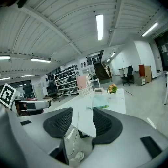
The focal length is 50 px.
[request] For this image, determine the depth of pixel column 59, row 77.
Options: 19 feet | 30 feet | 48 feet | 12 feet
[reply] 12 feet
[request] For this image, determine the depth of pixel column 81, row 55.
Options: 5 feet | 11 feet | 4 feet | 8 feet
[reply] 11 feet
[request] For this image, determine the depth of pixel column 117, row 52.
Options: 42 feet | 17 feet | 27 feet | 11 feet
[reply] 11 feet
[request] For this image, determine the depth of pixel column 105, row 48.
Options: 3 feet | 9 feet | 5 feet | 17 feet
[reply] 9 feet
